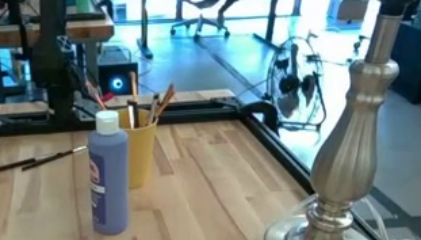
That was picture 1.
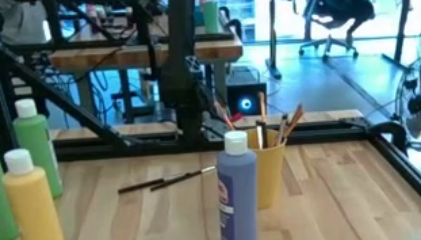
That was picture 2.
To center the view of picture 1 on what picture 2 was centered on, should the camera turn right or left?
Left

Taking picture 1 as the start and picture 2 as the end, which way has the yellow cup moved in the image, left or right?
Right

